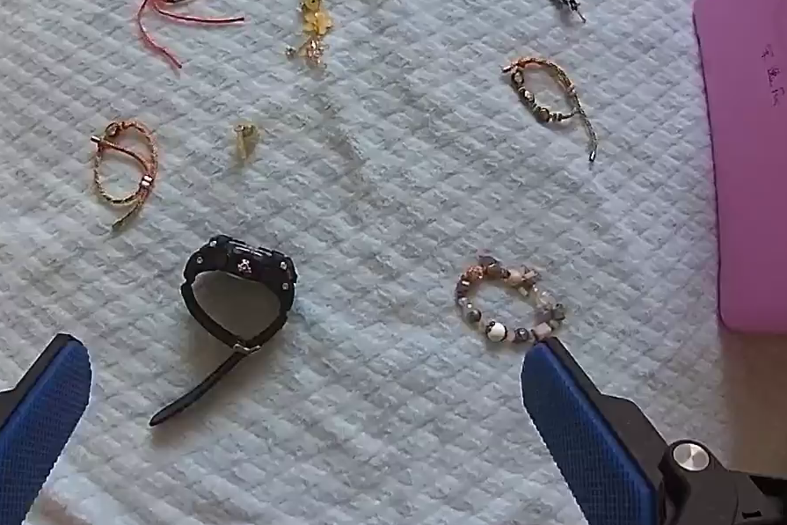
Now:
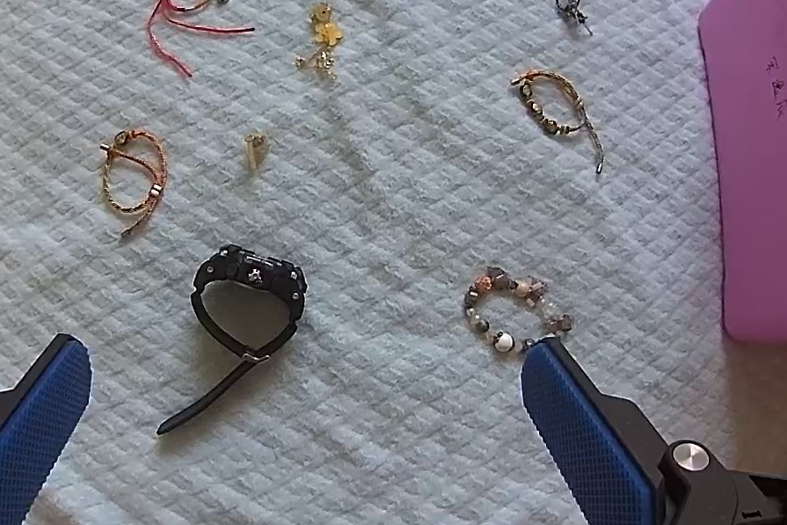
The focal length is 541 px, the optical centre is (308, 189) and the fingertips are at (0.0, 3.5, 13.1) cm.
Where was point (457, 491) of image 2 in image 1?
[451, 481]
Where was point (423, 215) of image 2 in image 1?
[414, 204]
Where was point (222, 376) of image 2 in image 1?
[213, 367]
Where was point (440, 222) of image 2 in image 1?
[431, 211]
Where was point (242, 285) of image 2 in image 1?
[232, 275]
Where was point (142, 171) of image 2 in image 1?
[132, 163]
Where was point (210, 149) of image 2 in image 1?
[201, 140]
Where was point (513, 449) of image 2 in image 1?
[506, 440]
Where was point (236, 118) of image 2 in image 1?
[227, 108]
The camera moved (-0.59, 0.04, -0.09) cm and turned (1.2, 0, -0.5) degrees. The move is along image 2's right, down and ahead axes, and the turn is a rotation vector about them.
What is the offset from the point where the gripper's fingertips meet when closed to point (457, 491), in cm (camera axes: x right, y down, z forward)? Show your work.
In image 1: (451, 481)
Lens distortion: too large to triangulate
Estimated depth ≈ 30.2 cm
Right of the camera ≈ 9.7 cm
Down from the camera ≈ 19.6 cm
From the fingertips = (right, down, depth) - fingertips = (9.7, 19.6, 30.2) - (0.0, 3.5, 13.1) = (9.7, 16.1, 17.1) cm
Between the fingers? no
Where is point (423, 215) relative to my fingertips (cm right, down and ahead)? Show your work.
In image 1: (414, 204)
Lens distortion: small
With the camera's turn undone = (414, 204) rotated by (-1.2, 0, 0.5) degrees = (414, 216)
Shift in x = 414 - 423 = -9 px, too small to triangulate
Estimated depth ≈ 34.9 cm
Right of the camera ≈ 7.6 cm
Down from the camera ≈ 1.7 cm
From the fingertips = (right, down, depth) - fingertips = (7.6, 1.7, 34.9) - (0.0, 3.5, 13.1) = (7.6, -1.8, 21.8) cm
Between the fingers? no
